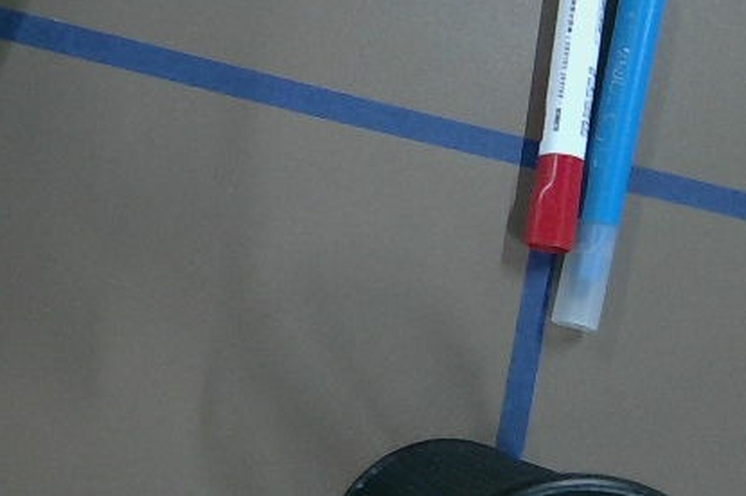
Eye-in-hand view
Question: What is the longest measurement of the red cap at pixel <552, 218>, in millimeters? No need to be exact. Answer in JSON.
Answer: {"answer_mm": 32}

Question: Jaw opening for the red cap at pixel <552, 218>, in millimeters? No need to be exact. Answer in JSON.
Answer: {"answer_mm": 15}

